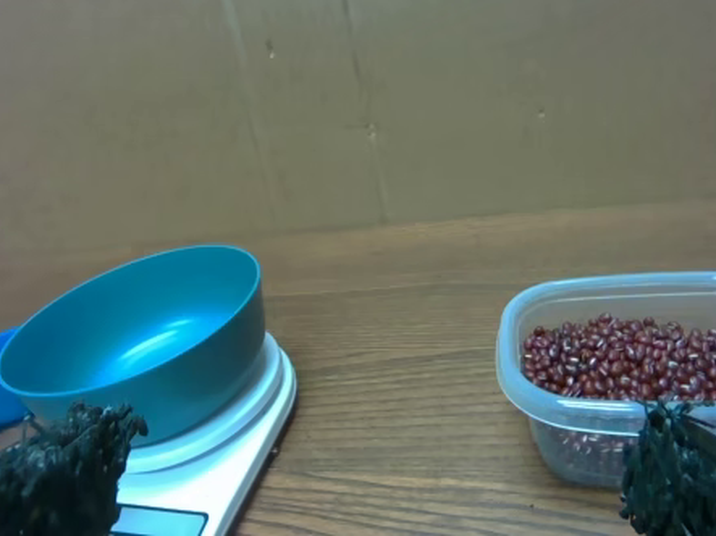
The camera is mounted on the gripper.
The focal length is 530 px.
Under 200 mm from my fingertips to the white scale located at (x=189, y=477)?
Answer: No.
Under 600 mm from my fingertips to the teal bowl located at (x=147, y=341)?
Answer: Yes.
